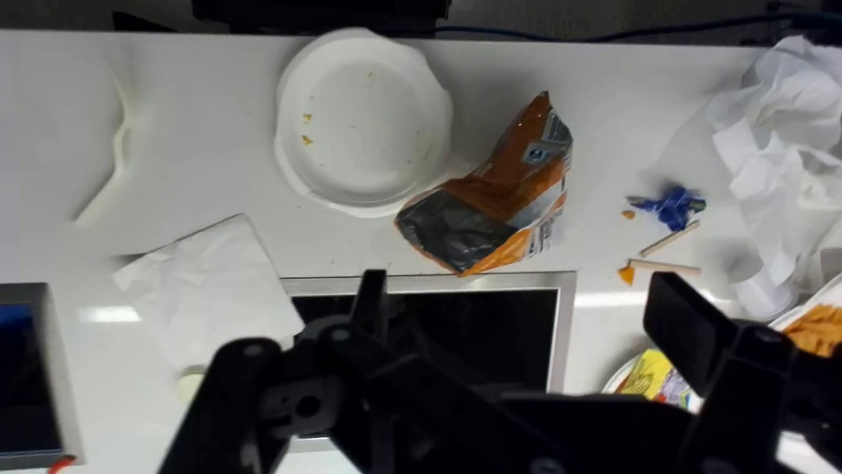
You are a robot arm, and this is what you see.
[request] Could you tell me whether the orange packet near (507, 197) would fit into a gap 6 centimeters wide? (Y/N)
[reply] N
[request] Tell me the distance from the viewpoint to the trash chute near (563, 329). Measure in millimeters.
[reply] 481 millimeters
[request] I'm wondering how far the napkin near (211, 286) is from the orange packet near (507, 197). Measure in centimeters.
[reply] 27.8 centimeters
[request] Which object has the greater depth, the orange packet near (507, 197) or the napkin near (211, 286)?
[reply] The napkin
